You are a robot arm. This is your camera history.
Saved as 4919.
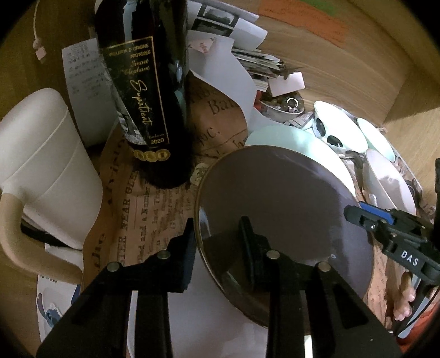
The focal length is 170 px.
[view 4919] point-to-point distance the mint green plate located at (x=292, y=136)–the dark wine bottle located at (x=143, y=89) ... 9.4 inches
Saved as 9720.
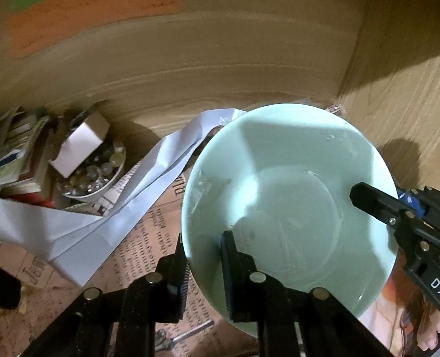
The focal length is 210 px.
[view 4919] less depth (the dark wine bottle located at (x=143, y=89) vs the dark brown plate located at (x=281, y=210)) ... the dark wine bottle
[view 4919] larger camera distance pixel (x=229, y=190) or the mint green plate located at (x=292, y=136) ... the mint green plate located at (x=292, y=136)
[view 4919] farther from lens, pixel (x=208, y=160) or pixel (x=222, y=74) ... pixel (x=208, y=160)
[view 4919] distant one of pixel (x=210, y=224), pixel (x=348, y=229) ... pixel (x=348, y=229)
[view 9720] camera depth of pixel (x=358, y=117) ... 12.6 inches
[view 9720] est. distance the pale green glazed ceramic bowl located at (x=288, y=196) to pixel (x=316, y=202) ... 0.9 inches
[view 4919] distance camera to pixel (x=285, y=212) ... 6.2 inches
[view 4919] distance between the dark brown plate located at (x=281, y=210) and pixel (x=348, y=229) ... 3.5 inches
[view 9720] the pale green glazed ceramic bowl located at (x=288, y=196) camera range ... 5.7 inches
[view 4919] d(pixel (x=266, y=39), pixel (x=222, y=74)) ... 7.1 inches
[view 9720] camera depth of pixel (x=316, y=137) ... 5.1 inches
